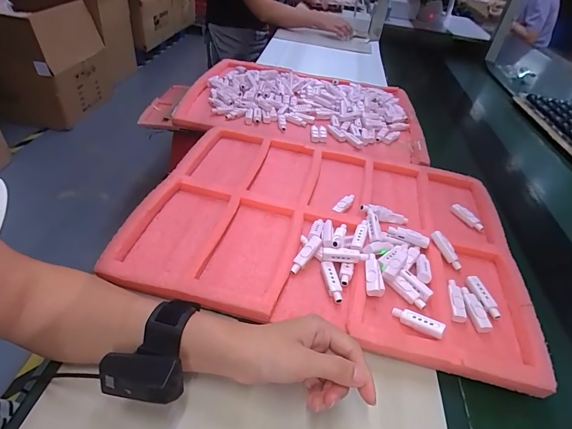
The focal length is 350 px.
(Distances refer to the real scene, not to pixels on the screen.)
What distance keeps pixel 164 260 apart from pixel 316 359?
0.748 ft

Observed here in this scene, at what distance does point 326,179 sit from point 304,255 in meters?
0.220

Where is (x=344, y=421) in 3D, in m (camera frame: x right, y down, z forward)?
(0.053, 0.189, 0.321)

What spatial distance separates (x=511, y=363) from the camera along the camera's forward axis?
36.0 cm

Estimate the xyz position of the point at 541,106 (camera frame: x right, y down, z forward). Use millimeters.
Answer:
(724, -305, 993)

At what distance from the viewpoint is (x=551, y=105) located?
100.6cm

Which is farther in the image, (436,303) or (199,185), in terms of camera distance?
(199,185)

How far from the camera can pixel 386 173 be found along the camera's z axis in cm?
62.7

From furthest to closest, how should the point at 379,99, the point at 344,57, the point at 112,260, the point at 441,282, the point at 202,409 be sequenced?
1. the point at 344,57
2. the point at 379,99
3. the point at 441,282
4. the point at 112,260
5. the point at 202,409

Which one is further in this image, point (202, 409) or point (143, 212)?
point (143, 212)

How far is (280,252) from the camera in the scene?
45.5 cm

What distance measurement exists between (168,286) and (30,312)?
12.2 centimetres

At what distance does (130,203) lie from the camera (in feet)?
5.113

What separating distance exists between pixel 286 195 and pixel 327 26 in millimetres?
1133

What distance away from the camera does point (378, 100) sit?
83.3 cm

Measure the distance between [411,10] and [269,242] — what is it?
1410mm

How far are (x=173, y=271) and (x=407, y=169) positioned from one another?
1.423 ft

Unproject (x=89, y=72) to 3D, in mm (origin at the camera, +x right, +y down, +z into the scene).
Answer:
(-1192, -864, 2128)

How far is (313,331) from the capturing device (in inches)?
12.33

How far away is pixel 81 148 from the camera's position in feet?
6.229

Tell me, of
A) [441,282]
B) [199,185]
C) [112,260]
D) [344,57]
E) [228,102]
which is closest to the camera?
[112,260]

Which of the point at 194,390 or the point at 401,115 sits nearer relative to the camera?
the point at 194,390

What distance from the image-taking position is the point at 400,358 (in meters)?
0.369
